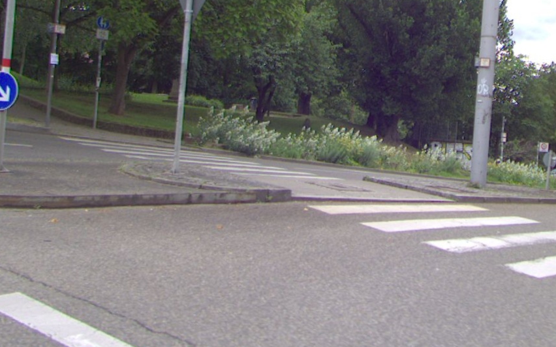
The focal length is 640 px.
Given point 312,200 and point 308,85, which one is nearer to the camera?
point 312,200

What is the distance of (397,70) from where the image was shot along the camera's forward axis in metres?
34.2

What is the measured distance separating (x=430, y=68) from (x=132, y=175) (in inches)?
997

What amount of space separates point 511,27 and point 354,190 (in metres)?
29.1

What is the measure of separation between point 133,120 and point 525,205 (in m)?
15.1

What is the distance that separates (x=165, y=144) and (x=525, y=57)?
37675 mm

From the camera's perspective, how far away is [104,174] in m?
8.88

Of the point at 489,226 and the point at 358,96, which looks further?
the point at 358,96

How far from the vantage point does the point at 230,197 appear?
8304 millimetres

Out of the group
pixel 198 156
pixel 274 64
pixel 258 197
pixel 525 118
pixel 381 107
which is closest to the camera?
pixel 258 197

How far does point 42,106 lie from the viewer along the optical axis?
24.3 metres

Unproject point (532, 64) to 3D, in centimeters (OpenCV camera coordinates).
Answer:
(1924, -789, 4610)

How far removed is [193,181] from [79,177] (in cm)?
135

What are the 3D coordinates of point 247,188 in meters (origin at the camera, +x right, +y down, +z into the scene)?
(-0.37, 0.18, 8.81)

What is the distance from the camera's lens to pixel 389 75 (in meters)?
34.4

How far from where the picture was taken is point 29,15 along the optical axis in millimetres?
40319

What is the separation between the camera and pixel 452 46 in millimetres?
31357

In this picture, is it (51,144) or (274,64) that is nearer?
(51,144)

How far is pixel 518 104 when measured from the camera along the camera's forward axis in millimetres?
48319

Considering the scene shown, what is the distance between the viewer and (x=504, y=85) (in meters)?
46.4

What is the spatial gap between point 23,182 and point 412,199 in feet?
19.8

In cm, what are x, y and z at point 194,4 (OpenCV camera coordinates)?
(-114, -225, 905)

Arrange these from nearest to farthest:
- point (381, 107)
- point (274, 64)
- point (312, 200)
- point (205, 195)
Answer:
1. point (205, 195)
2. point (312, 200)
3. point (274, 64)
4. point (381, 107)
